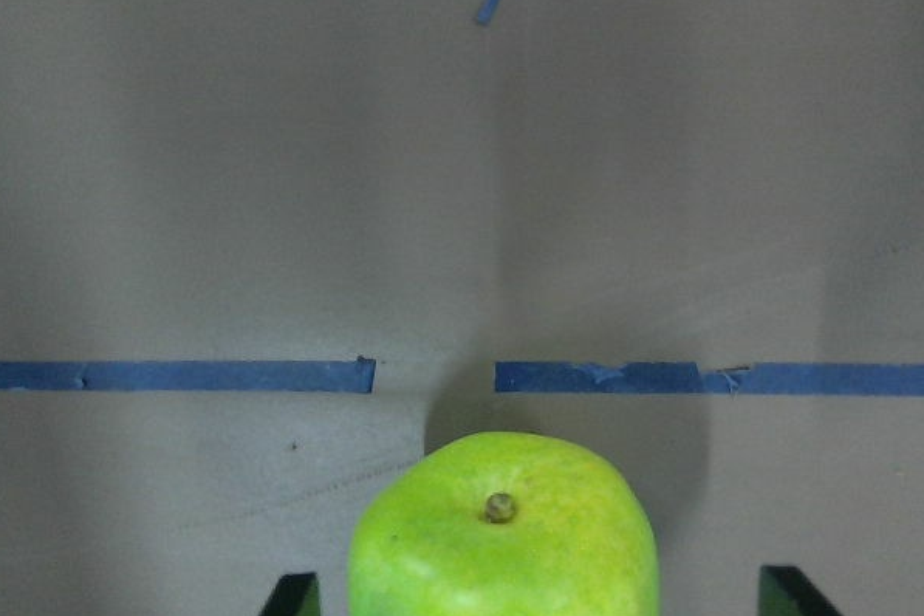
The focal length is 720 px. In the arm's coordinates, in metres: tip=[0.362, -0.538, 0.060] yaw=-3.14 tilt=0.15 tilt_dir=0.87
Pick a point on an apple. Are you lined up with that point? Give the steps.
Apple: at (503, 567)
Going straight down, the gripper lands at: (534, 585)
Gap right in the image ≈ -0.007 m
Gap up in the image ≈ 0.005 m
Image right, in the arm's axes = (cos(yaw), sin(yaw)) = (cos(-3.14), sin(-3.14)) = (-1.000, -0.002)
Image up, in the arm's axes = (-sin(yaw), cos(yaw)) = (0.002, -1.000)
Move = gap right × image right + gap up × image up = -0.007 × (-1.000, -0.002) + 0.005 × (0.002, -1.000) = (0.007, -0.005) m
Target = tip + move = (0.362, -0.538) + (0.007, -0.005) = (0.369, -0.543) m
Distance to move = √(0.007² + (-0.005)²) = 0.009 m
Lined up (within 0.02 m)? 0.009 < 0.02, so yes
